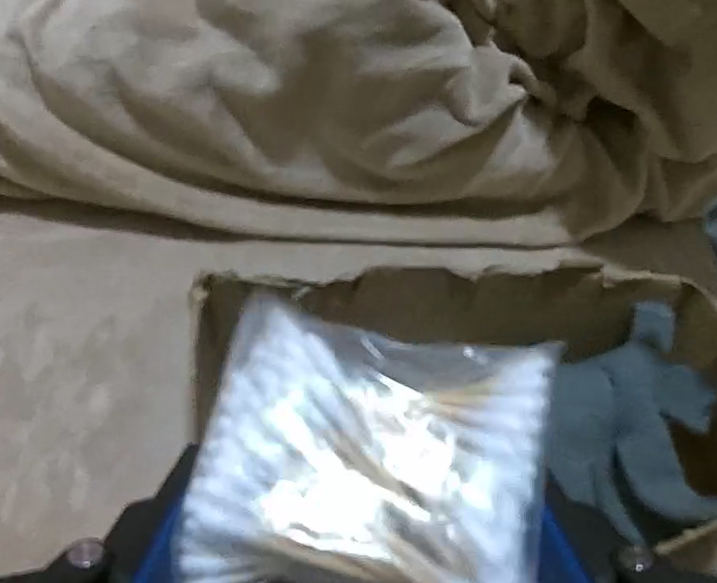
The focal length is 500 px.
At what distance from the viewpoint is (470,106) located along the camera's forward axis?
0.275 m

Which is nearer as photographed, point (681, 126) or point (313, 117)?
point (313, 117)

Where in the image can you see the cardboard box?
[705, 367]

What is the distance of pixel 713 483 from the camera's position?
0.650 feet

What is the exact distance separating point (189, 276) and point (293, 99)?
0.114m

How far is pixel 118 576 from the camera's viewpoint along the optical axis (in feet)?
0.213

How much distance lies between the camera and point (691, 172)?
36.2cm

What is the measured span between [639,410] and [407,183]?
18.7 centimetres

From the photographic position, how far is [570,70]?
31.0 centimetres

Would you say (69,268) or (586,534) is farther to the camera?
(69,268)

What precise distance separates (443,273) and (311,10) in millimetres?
157

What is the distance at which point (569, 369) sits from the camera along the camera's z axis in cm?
20.6

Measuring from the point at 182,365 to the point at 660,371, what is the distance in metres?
0.228

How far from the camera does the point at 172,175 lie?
0.283 m

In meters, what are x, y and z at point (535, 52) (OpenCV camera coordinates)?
(0.123, -0.171, 0.306)

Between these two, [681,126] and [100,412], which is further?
[681,126]

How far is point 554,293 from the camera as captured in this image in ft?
0.687

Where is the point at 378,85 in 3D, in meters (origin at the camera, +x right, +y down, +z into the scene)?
(0.011, -0.113, 0.255)
